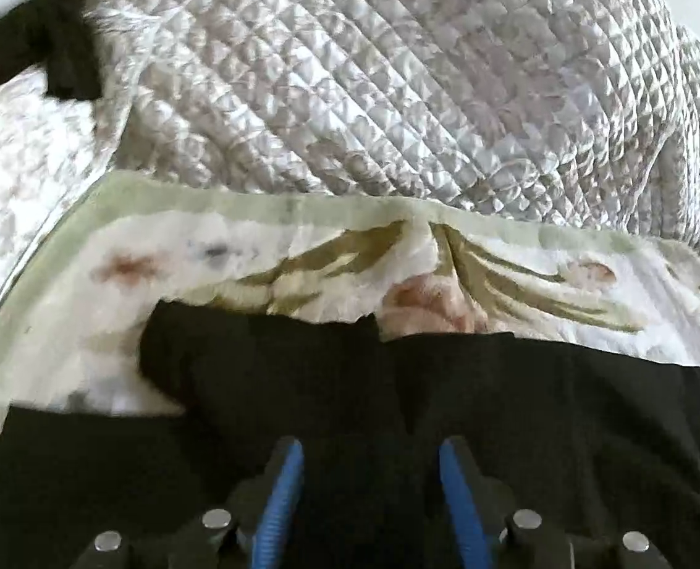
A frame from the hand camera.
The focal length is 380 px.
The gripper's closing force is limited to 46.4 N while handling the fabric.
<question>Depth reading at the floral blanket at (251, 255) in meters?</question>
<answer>0.32</answer>
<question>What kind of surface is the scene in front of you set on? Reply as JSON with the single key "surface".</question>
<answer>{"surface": "what looks like a bed with soft, patterned covers"}</answer>
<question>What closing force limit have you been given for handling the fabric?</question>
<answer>The closing force limit is 46.4 N.</answer>
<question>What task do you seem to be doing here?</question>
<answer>Handling or folding dark cloth</answer>
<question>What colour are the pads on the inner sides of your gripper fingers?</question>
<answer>The pads on my gripper fingers are blue.</answer>
